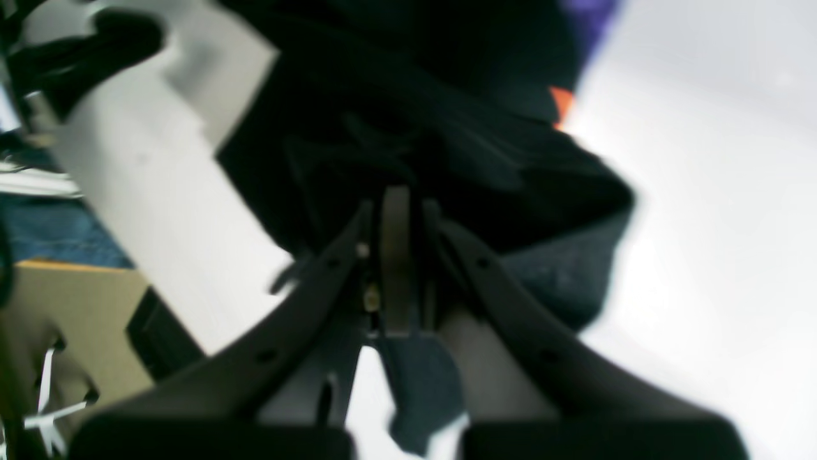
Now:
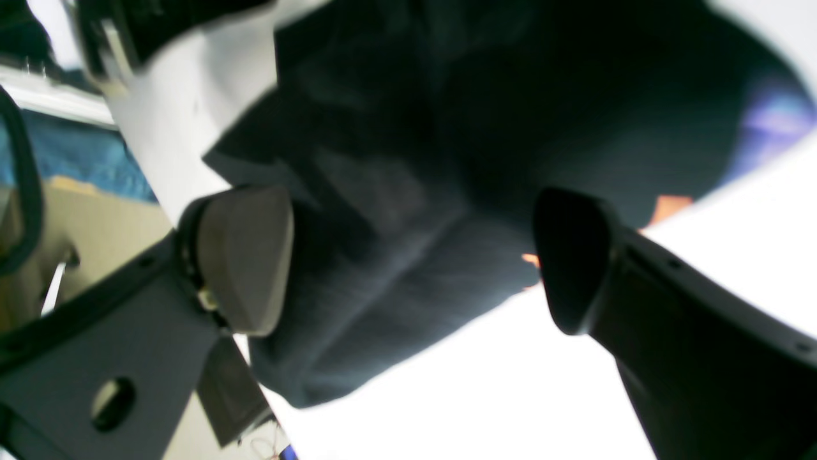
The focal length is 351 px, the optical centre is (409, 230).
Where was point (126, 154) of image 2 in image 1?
[92, 223]
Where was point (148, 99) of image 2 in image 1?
[99, 159]
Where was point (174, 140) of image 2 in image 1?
[127, 190]
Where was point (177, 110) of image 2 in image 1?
[125, 164]
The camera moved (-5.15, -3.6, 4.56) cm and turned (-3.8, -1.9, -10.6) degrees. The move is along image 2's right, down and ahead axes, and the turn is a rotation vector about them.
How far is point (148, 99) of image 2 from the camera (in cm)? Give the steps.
Match in image 1: (99, 159)
Lens distortion: small
Without the rotation = (99, 159) rotated by (3.8, 1.9, 10.6) degrees = (133, 82)
Parallax in y = 82 - 99 = -17 px
Pixels from centre = 82 - 230 = -148 px
Depth = (focal length × move down - pixels from centre × move ahead) / parallax = (351 × (-3.6) - (-148) × 4.56) / (-17) = (-1263.6 - (-674.88)) / (-17) = -588.72 / (-17) = 34.6 cm
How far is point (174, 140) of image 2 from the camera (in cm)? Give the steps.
Match in image 1: (127, 190)
Lens distortion: small
Without the rotation = (127, 190) rotated by (3.8, 1.9, 10.6) degrees = (156, 118)
Parallax in y = 118 - 140 = -22 px
Pixels from centre = 118 - 230 = -112 px
Depth = (focal length × move down - pixels from centre × move ahead) / parallax = (351 × (-3.6) - (-112) × 4.56) / (-22) = (-1263.6 - (-510.72)) / (-22) = -752.88 / (-22) = 34.2 cm
